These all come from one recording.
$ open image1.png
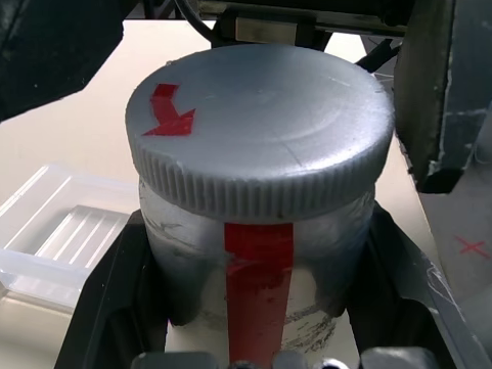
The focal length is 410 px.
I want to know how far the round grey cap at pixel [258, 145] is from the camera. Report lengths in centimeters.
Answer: 7.1 cm
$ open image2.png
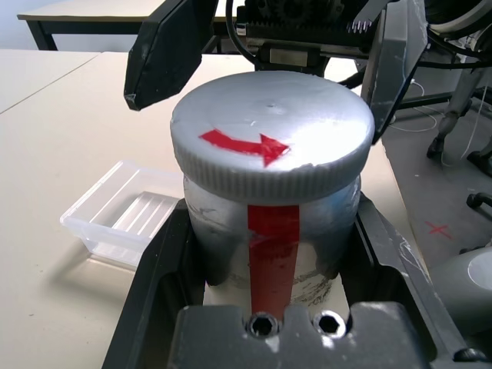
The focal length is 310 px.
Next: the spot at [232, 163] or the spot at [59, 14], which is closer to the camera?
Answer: The spot at [232, 163]
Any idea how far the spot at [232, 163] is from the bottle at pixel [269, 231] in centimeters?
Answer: 2.1 cm
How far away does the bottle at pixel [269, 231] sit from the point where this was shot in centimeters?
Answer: 7.7 cm
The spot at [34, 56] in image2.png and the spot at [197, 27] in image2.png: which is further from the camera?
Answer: The spot at [34, 56] in image2.png
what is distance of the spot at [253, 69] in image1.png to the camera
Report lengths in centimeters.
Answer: 9.2 cm
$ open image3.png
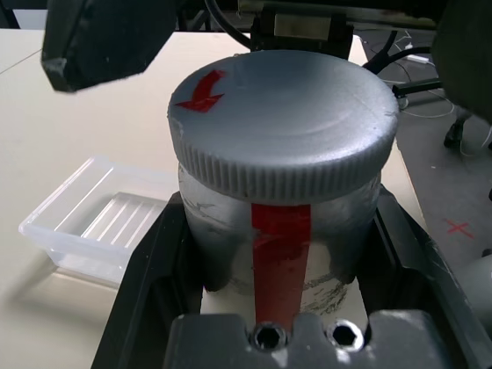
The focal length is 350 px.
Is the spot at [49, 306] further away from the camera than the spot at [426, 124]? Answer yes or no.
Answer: No
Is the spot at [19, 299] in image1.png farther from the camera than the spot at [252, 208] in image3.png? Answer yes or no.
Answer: Yes
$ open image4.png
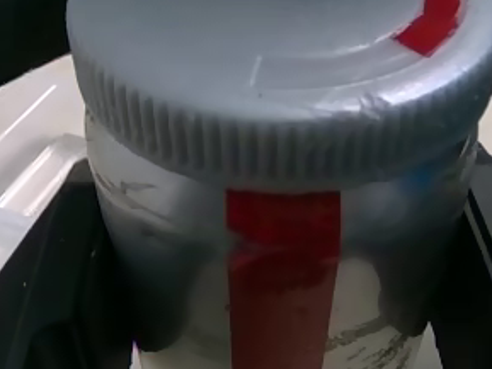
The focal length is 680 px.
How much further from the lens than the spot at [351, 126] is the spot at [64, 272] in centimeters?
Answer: 2.3 cm
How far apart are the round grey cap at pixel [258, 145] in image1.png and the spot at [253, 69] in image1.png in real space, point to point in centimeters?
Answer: 2.8 cm
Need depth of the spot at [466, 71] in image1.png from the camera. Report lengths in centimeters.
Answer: 7.2 cm
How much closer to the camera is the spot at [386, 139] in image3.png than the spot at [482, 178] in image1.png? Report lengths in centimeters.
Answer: 152.4 cm
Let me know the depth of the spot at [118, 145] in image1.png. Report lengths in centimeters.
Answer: 39.8 cm
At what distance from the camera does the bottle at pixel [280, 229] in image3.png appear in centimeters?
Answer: 7.5 cm
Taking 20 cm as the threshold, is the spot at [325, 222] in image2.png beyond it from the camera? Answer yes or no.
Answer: No
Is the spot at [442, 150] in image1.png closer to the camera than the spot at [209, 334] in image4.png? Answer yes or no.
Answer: Yes
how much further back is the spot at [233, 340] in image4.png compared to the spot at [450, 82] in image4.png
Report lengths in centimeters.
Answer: 2.2 cm
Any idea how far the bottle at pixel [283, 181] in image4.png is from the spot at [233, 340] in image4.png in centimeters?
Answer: 3.0 cm
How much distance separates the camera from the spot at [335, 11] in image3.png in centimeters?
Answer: 11.6 cm
